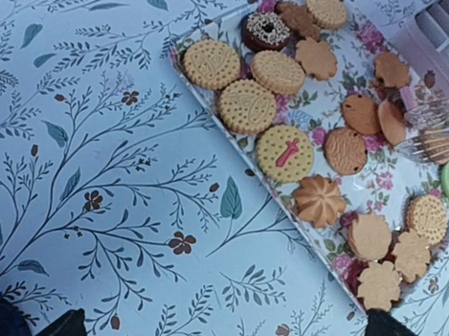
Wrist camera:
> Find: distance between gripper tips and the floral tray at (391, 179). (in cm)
approx. 23.6 cm
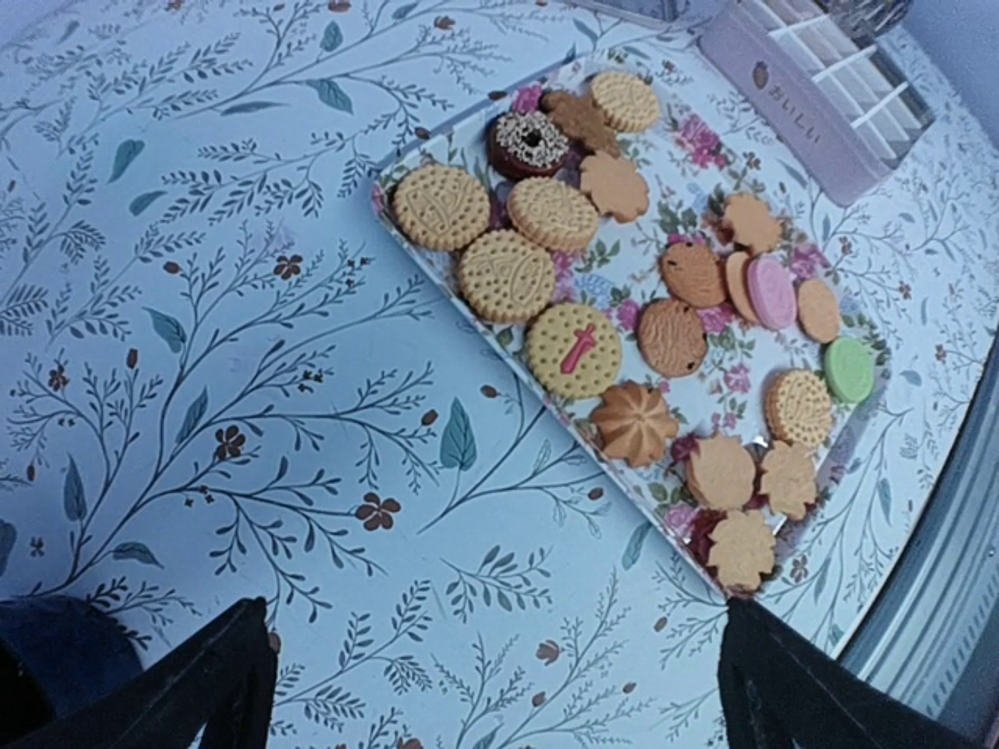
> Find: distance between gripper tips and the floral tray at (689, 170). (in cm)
approx. 30.3 cm
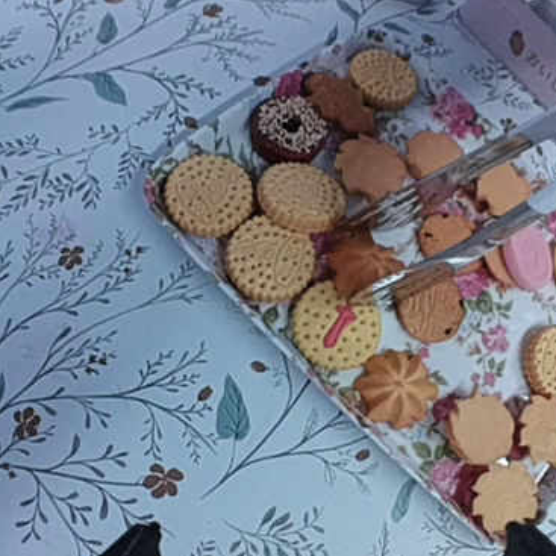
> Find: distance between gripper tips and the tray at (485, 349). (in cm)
approx. 22.0 cm
